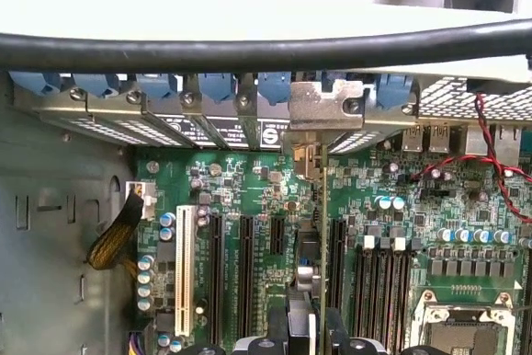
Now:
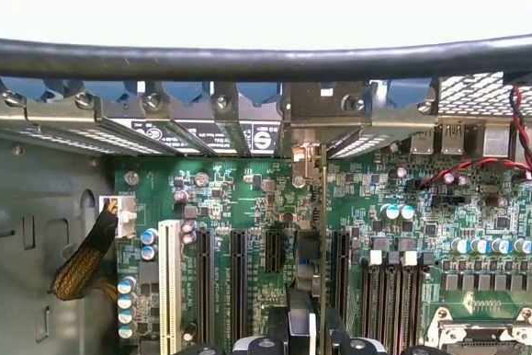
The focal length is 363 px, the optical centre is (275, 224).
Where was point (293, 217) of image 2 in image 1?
[296, 205]
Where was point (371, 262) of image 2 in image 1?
[365, 246]
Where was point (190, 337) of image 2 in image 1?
[202, 310]
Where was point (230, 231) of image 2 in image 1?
[239, 216]
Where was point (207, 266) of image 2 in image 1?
[218, 247]
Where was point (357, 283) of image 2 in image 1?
[352, 266]
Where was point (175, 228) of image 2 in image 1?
[191, 212]
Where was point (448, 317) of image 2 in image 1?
[433, 299]
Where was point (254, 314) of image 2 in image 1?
[259, 292]
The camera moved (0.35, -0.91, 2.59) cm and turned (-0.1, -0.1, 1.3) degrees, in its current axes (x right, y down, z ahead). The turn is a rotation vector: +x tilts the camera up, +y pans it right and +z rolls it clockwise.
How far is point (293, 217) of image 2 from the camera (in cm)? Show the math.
Same point in image 1: (296, 205)
Lens distortion: small
Corrected for the turn = (296, 205) rotated by (0.1, 0.1, -1.3) degrees = (296, 204)
Disparity in y = 204 - 217 = -13 px
Pixels from centre = 204 - 224 = -20 px
Depth = (focal length × move down - pixels from centre × move ahead) / disparity = (363 × (-0.91) - (-20) × 2.59) / (-13) = (-330.33 - (-51.8)) / (-13) = -278.53 / (-13) = 21.4 cm
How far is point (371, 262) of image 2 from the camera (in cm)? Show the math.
Same point in image 1: (365, 246)
Lens distortion: small
Corrected for the turn = (365, 246) rotated by (0.1, 0.1, -1.3) degrees = (366, 243)
Disparity in y = 243 - 262 = -19 px
Pixels from centre = 243 - 224 = 19 px
Depth = (focal length × move down - pixels from centre × move ahead) / disparity = (363 × (-0.91) - 19 × 2.59) / (-19) = (-330.33 - 49.21) / (-19) = -379.54 / (-19) = 20.0 cm
